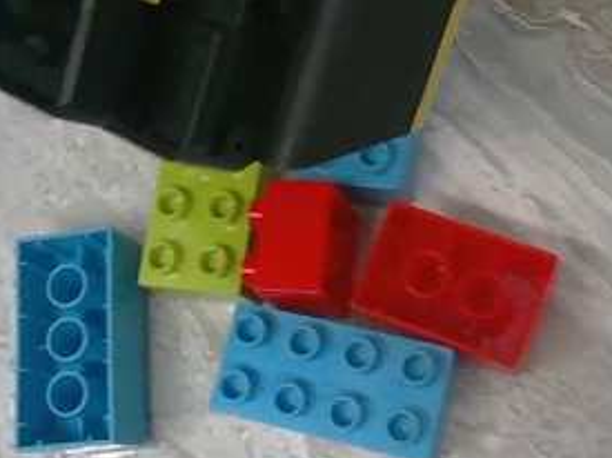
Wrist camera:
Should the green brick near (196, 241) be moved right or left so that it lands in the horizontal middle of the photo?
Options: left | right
right
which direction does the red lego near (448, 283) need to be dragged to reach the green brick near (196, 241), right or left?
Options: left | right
left
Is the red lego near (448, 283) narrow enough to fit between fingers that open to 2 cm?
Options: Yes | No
No
